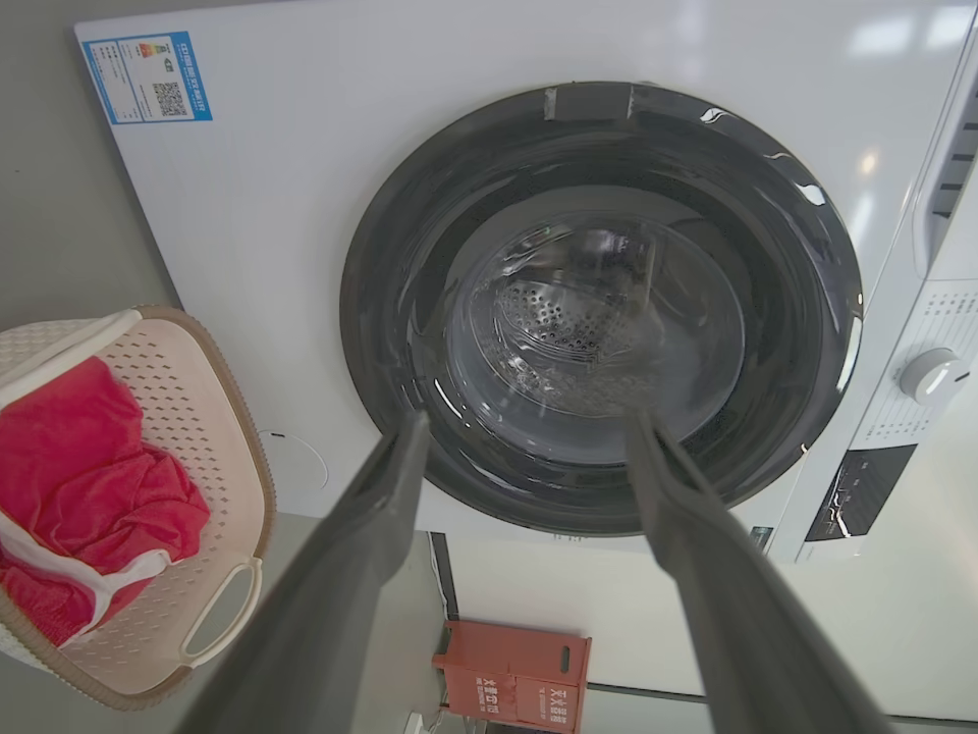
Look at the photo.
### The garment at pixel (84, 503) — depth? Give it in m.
0.431

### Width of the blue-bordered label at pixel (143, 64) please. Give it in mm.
71

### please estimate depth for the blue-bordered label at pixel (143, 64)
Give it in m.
0.430

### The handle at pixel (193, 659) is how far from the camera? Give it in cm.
44.6

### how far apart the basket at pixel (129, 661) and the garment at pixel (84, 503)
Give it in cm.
14.7

